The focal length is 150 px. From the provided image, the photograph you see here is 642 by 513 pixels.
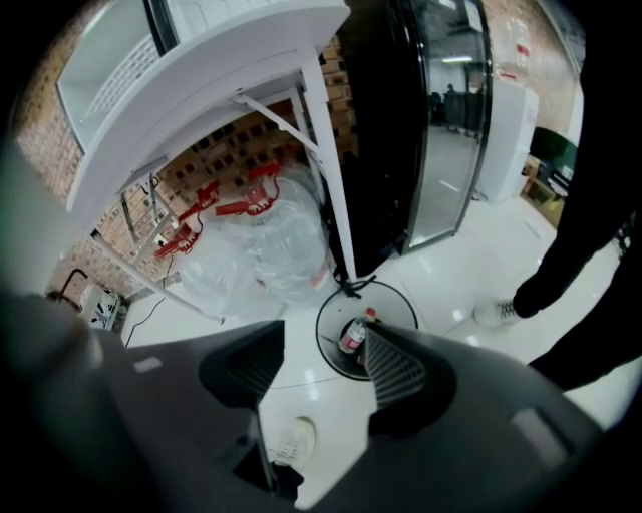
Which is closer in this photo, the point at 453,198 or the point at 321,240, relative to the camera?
the point at 321,240

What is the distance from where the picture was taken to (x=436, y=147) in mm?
324

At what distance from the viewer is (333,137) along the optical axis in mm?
232

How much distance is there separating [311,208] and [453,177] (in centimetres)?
51.9

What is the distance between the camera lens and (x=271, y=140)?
0.568 meters

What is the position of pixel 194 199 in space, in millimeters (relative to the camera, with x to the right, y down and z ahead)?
(-707, -285, 659)

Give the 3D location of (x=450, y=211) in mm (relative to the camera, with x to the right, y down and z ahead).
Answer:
(550, -172, 527)

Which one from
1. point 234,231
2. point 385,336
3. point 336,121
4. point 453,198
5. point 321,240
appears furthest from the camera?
point 336,121

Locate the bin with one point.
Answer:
(323,319)

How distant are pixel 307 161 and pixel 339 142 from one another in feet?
0.598

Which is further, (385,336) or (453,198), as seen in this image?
(453,198)

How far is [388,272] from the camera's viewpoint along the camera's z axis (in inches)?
25.83

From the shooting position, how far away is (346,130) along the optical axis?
60.0 cm

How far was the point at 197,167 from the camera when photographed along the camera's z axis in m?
0.556

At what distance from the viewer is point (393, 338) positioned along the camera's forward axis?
0.211 ft

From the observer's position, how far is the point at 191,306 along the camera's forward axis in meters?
0.513

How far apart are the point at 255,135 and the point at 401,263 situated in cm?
88.3

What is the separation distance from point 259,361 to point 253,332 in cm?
1.6
